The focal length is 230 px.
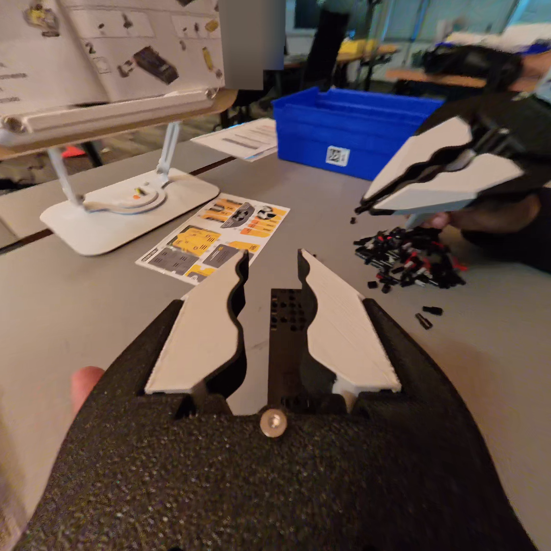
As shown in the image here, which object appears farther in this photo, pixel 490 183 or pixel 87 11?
pixel 87 11

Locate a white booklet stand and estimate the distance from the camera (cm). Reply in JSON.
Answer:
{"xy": [128, 205], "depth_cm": 34.4}

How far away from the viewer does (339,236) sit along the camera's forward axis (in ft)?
1.059

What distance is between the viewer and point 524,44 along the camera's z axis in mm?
1533

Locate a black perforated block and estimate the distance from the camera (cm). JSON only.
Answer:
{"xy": [286, 310], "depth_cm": 20.9}

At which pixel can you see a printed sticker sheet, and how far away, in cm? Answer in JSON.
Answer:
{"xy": [214, 238], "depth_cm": 31.5}

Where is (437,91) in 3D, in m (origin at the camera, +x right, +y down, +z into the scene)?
(0.900, -1.021, 1.284)

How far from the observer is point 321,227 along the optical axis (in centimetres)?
33.8

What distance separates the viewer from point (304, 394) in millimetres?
159

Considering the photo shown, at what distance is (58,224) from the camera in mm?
321

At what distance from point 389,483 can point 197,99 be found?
0.350 meters

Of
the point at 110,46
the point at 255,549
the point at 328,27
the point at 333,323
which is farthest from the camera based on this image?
the point at 328,27

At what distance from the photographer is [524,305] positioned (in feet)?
0.802

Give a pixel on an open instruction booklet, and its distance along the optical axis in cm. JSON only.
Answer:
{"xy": [104, 44], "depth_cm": 21.2}

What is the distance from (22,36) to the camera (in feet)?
0.589

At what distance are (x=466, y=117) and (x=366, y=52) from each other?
436.4cm

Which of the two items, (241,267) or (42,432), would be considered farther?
(42,432)

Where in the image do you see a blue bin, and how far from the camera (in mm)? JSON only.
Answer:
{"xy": [343, 131], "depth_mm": 407}

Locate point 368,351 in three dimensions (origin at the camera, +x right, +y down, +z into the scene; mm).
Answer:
(29, 24, 73)

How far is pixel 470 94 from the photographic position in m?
1.198

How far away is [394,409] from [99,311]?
0.268m
